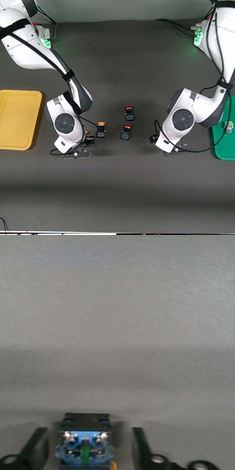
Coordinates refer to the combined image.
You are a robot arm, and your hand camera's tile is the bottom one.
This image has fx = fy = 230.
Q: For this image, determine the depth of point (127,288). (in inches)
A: Around 6.2 in
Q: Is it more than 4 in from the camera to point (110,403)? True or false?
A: True
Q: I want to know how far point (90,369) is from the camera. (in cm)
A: Around 16.2 cm
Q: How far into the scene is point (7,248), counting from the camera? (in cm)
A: Around 14.5 cm
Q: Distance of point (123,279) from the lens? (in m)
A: Around 0.156 m
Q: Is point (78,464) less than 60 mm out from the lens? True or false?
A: False
